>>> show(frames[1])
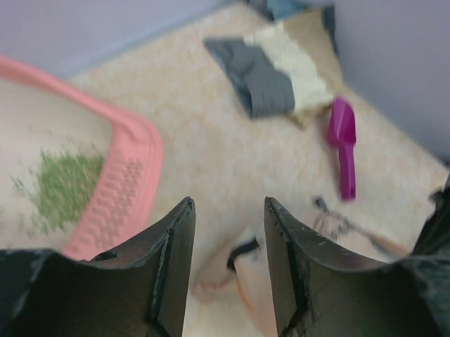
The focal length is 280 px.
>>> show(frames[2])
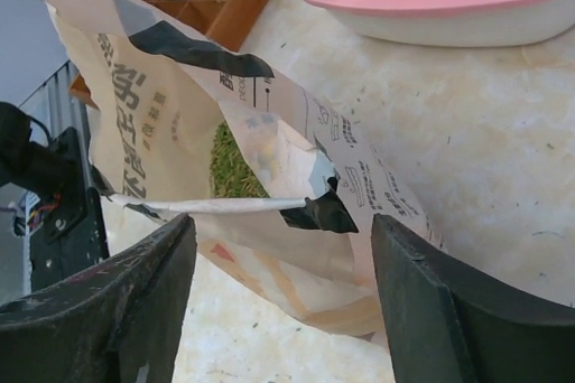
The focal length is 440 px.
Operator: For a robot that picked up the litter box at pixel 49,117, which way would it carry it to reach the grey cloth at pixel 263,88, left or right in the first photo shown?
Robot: right
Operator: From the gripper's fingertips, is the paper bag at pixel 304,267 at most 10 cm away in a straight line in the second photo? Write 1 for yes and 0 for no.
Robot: 1
